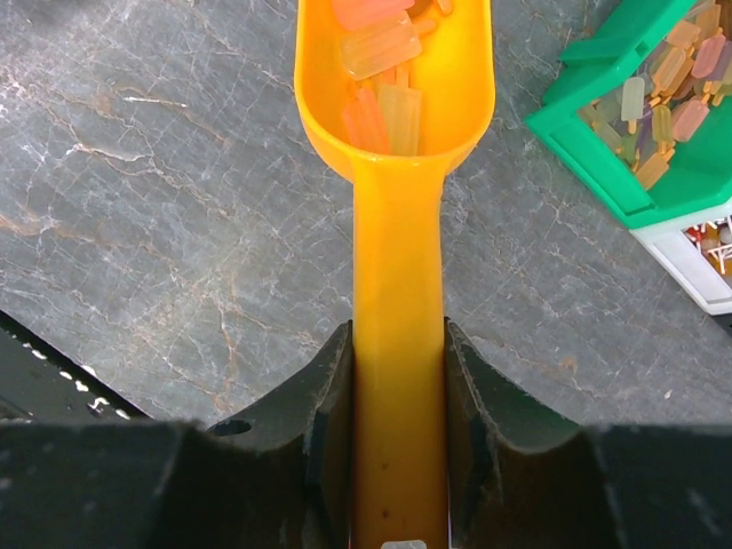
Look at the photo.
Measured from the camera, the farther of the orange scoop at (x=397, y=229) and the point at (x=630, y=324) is the point at (x=630, y=324).
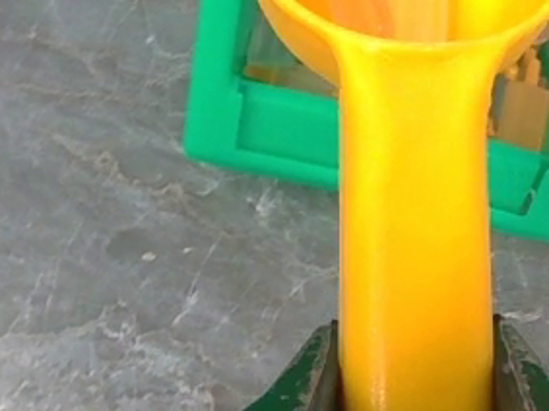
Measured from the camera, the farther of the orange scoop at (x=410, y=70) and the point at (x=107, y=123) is the point at (x=107, y=123).
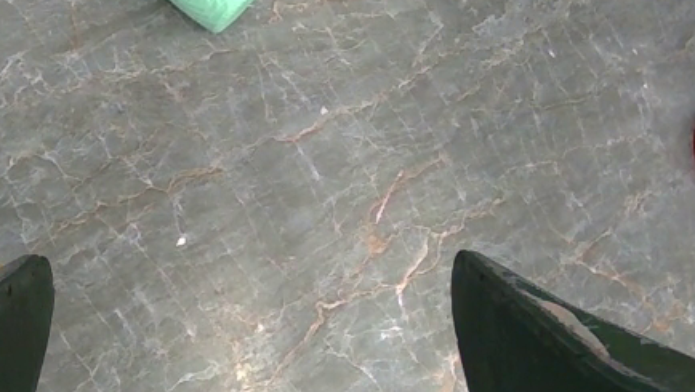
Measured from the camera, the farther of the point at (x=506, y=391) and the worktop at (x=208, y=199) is the worktop at (x=208, y=199).
